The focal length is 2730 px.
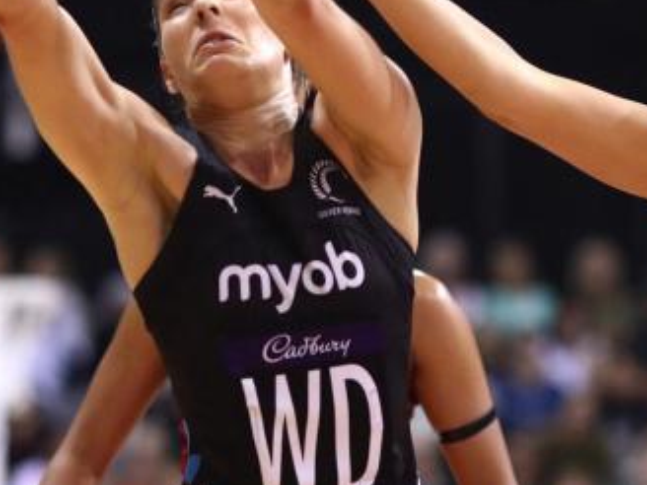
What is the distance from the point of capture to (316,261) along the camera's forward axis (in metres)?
5.19

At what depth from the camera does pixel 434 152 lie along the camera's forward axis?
1744 centimetres

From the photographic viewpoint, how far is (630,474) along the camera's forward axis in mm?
14597

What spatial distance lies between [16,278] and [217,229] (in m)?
10.6

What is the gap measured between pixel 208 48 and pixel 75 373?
395 inches

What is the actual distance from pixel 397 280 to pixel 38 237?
441 inches

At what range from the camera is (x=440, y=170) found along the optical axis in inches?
686

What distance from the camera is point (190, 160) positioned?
532 cm

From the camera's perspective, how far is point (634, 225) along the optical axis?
17.9 m

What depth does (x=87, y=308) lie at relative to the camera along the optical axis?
16097 mm

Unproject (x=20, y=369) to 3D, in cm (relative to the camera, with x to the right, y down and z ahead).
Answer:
(-162, 68, 1476)

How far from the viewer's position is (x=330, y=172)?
532 centimetres

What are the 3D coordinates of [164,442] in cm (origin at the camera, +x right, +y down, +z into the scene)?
(-82, 104, 1419)

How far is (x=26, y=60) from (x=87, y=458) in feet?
3.31

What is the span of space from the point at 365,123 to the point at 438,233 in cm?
1191

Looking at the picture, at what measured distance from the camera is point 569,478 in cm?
1383

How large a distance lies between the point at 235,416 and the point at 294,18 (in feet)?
2.48

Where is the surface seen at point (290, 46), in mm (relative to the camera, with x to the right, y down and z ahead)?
(-60, -364, 5072)
